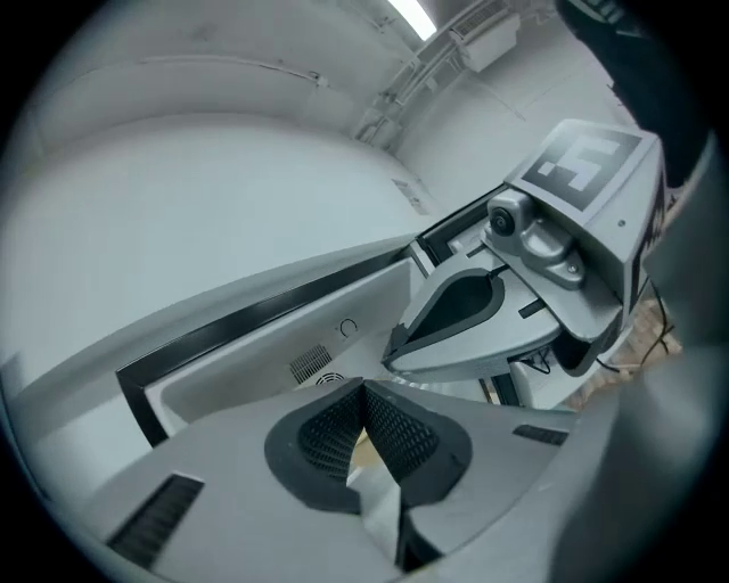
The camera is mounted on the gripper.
Q1. Which is at a greater distance from the camera, the surface at column 433, row 338 or the surface at column 404, row 153?
a: the surface at column 433, row 338 b: the surface at column 404, row 153
A1. b

Q2. Which is at a greater distance from the camera, the surface at column 410, row 144 or the surface at column 417, row 349?
a: the surface at column 417, row 349 b: the surface at column 410, row 144
A2. b

Q3. Which is at a greater distance from the camera, the surface at column 281, row 309 or the surface at column 215, row 339?
a: the surface at column 281, row 309 b: the surface at column 215, row 339
A3. a

Q4. Quick check: how far is the surface at column 381, row 229 from the surface at column 215, row 339?
a: 4570 millimeters b: 594 millimeters c: 1173 millimeters d: 2315 millimeters
A4. c

Q5. Work out how far the surface at column 381, row 229 is from the camera's viewpoint.
a: 704 millimeters b: 429 millimeters c: 261 millimeters d: 1156 millimeters
A5. d

Q6. What's the 3D distance the surface at column 404, row 153 to the surface at column 410, row 144?
a: 165 millimeters b: 75 millimeters
A6. a

